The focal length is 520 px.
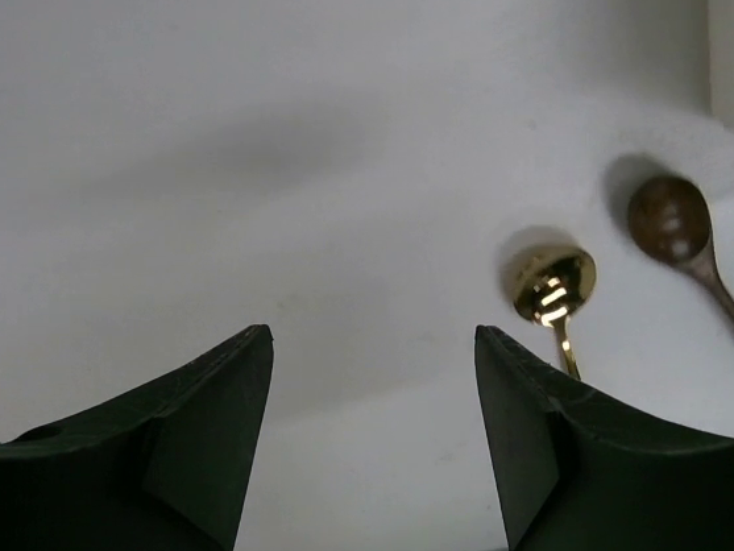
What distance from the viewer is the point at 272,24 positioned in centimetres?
19.4

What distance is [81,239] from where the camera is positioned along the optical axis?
238mm

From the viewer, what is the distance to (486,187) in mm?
218

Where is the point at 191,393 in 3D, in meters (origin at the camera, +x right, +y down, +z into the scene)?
(-0.032, 0.021, 0.095)

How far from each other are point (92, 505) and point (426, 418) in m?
0.229

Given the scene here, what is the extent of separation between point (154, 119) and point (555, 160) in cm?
16.5

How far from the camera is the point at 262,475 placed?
0.989 feet

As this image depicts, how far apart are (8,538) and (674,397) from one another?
0.962 ft

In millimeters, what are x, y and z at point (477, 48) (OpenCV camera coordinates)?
(42, -86, 194)

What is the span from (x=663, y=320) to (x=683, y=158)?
0.080 m

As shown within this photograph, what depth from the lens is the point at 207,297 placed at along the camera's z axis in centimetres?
24.9

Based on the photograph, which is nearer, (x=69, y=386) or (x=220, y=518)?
(x=220, y=518)

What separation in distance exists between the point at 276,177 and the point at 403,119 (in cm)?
5.9

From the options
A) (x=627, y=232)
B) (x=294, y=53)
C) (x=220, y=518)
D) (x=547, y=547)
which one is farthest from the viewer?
(x=627, y=232)

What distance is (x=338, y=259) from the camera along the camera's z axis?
9.32 inches

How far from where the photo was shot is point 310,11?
192 millimetres

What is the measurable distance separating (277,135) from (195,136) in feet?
0.110

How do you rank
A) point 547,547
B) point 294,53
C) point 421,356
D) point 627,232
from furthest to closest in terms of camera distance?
point 421,356 > point 627,232 > point 294,53 > point 547,547

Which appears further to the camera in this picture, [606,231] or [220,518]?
[606,231]

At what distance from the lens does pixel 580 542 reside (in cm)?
6.9

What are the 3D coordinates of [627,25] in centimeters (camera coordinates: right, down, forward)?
(9.8, -9.4, 18.8)

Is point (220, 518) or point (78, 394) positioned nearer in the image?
point (220, 518)

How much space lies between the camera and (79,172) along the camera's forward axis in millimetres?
223
